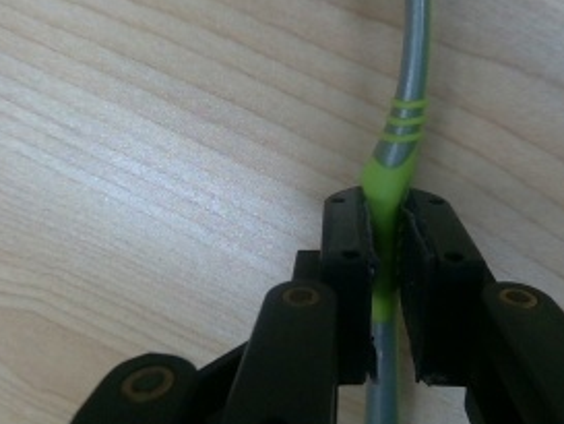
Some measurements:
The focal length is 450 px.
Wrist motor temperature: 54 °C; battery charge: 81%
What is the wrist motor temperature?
The wrist motor temperature is 54 °C.
Please tell me the depth of the point at (329, 141) as seen from the camera. Answer in mm.
113mm
For this image, determine the depth of the bench @ (108, 114). Answer in mm.
121mm
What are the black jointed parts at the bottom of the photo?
Gripper fingers
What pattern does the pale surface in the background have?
It has a wood grain pattern of fine streaks.
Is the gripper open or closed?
Closed on an object
